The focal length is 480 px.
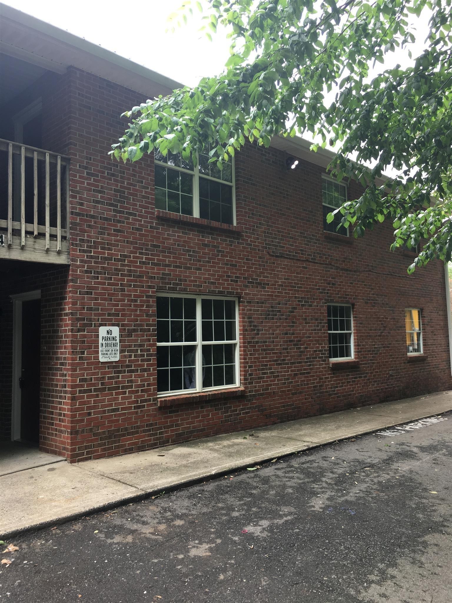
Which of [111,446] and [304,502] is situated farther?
[111,446]

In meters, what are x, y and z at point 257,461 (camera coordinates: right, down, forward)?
(0.45, 2.27, 6.82)

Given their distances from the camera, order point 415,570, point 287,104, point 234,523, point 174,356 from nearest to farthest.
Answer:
point 415,570 < point 234,523 < point 287,104 < point 174,356

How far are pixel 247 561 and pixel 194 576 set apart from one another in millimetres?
484

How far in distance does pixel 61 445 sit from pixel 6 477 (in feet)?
2.75

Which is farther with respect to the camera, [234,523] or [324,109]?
[324,109]

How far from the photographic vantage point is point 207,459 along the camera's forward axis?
6.91m

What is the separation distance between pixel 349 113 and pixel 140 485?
534 centimetres

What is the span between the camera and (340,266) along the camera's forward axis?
39.0 ft

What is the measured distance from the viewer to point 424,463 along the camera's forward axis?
6.96 metres

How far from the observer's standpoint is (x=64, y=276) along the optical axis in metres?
6.84

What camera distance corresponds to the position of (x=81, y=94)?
7.08 metres

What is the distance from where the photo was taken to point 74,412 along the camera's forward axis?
659 cm

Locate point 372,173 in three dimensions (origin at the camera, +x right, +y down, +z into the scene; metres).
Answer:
(1.79, -1.56, 5.85)

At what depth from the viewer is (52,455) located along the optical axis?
22.4 feet

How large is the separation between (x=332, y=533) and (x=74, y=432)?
374 cm

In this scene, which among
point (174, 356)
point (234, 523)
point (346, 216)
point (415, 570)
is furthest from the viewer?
point (174, 356)

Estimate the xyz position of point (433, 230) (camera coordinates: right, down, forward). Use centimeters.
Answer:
(357, -122, 824)

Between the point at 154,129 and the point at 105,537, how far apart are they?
13.8 ft

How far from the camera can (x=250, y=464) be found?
6.72 m

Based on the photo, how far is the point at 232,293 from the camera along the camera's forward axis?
911 cm

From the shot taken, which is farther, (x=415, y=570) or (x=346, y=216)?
(x=346, y=216)

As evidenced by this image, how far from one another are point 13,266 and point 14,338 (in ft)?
4.14
